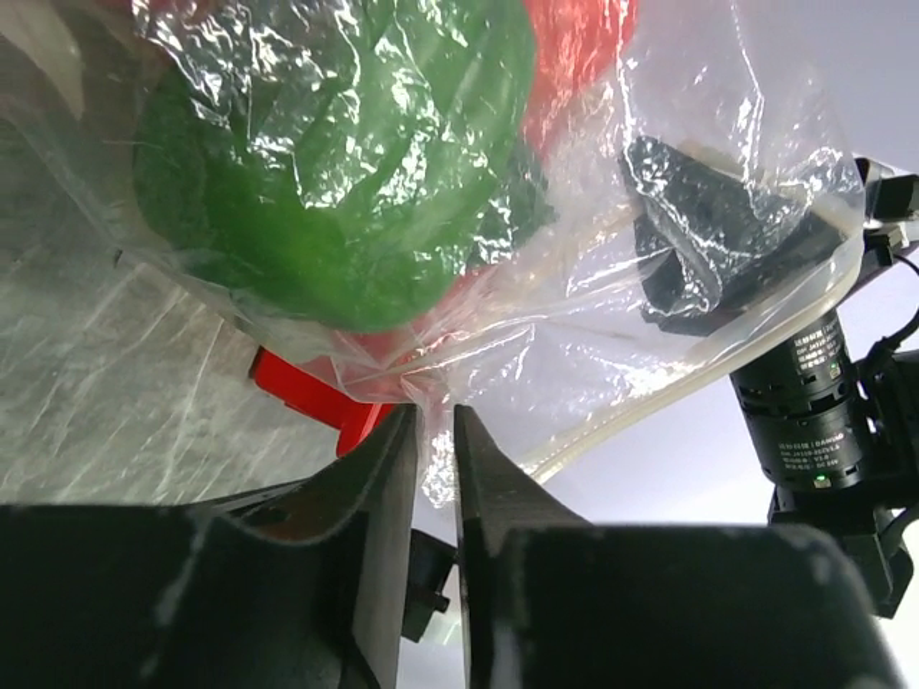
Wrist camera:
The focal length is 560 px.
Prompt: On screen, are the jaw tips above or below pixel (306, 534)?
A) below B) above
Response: B

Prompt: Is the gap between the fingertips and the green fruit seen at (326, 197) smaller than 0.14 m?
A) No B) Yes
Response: B

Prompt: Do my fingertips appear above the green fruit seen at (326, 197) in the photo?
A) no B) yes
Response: A

